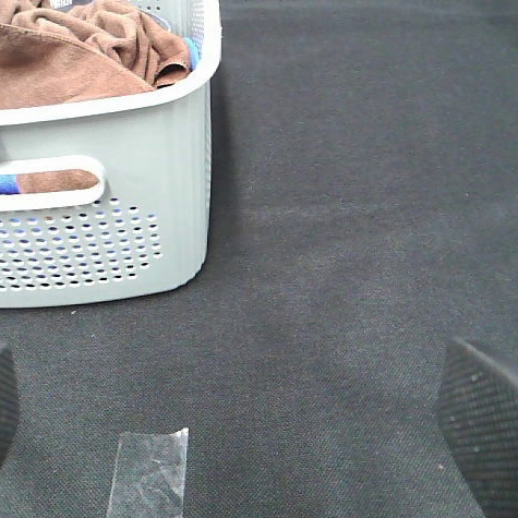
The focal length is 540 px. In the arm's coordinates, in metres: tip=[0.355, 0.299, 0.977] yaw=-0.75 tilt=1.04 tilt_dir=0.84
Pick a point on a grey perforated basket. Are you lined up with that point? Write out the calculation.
Grey perforated basket: at (80, 233)
Spot straight below the gripper: below the image
Offset right in the image ≈ -0.095 m
Offset up in the image ≈ 0.164 m
Image right, in the arm's axes = (cos(yaw), sin(yaw)) = (cos(-0.75), sin(-0.75)) = (0.732, -0.682)
Image up, in the arm's axes = (-sin(yaw), cos(yaw)) = (0.682, 0.732)
Move = offset right × image right + offset up × image up = -0.095 × (0.732, -0.682) + 0.164 × (0.682, 0.732) = (0.042, 0.185) m
Target = tip + move = (0.355, 0.299) + (0.042, 0.185) = (0.397, 0.484) m
Length of the move = √(0.042² + 0.185²) = 0.190 m
Lined up (within 0.02 m)? 0.190 ≥ 0.02, so no
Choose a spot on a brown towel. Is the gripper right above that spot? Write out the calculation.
Brown towel: at (47, 49)
Spot straight below the gripper: below the image
Offset right in the image ≈ -0.155 m
Offset up in the image ≈ 0.357 m
Image right, in the arm's axes = (cos(yaw), sin(yaw)) = (cos(-0.75), sin(-0.75)) = (0.732, -0.682)
Image up, in the arm's axes = (-sin(yaw), cos(yaw)) = (0.682, 0.732)
Move = offset right × image right + offset up × image up = -0.155 × (0.732, -0.682) + 0.357 × (0.682, 0.732) = (0.130, 0.367) m
Target = tip + move = (0.355, 0.299) + (0.130, 0.367) = (0.485, 0.666) m
Length of the move = √(0.130² + 0.367²) = 0.389 m
Lined up (within 0.02 m)? 0.389 ≥ 0.02, so no
